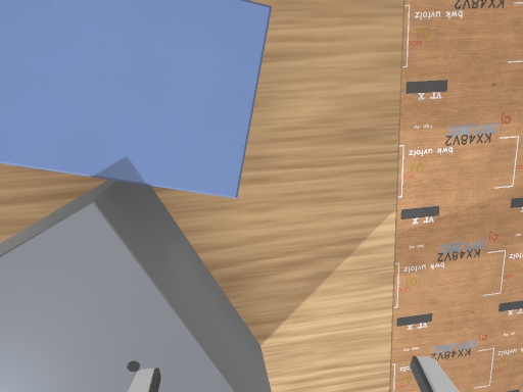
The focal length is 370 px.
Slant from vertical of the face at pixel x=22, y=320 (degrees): 90
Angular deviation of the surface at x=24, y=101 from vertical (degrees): 90
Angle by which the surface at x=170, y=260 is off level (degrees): 90
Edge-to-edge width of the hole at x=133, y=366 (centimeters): 0.4
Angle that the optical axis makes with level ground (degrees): 74
